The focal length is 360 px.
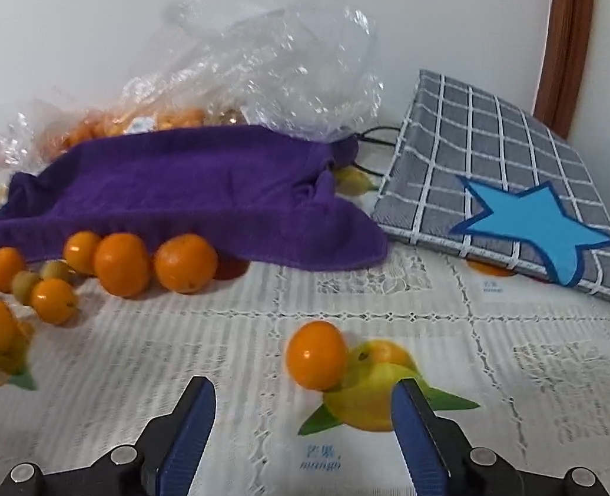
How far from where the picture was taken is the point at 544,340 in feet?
0.638

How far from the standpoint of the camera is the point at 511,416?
14.9 centimetres

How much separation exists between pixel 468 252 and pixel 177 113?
0.433 m

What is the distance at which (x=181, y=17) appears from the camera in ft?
1.554

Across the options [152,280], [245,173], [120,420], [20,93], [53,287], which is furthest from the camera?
[20,93]

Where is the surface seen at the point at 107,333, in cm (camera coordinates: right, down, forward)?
(-12.5, 5.1, 20.1)

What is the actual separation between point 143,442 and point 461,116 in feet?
1.470

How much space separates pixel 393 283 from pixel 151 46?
0.540 m

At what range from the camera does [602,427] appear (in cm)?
13.3

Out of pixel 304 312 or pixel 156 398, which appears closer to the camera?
pixel 156 398

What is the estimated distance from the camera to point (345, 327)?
0.679 ft

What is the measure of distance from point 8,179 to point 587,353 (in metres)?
0.687

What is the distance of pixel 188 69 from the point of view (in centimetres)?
49.8

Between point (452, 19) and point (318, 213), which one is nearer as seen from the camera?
point (318, 213)

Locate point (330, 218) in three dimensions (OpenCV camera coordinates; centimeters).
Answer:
(1.7, -1.9, 24.1)

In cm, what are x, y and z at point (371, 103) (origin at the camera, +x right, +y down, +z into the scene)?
(7.4, -16.2, 38.0)

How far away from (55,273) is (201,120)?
33.4 centimetres

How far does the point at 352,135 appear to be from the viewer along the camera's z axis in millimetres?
387

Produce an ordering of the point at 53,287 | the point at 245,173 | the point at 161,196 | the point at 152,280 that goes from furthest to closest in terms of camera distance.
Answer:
1. the point at 245,173
2. the point at 161,196
3. the point at 152,280
4. the point at 53,287

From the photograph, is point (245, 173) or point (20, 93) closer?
point (245, 173)

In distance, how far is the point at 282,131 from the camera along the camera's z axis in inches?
15.48

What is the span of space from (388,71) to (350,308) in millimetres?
458

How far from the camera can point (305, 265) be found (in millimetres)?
248
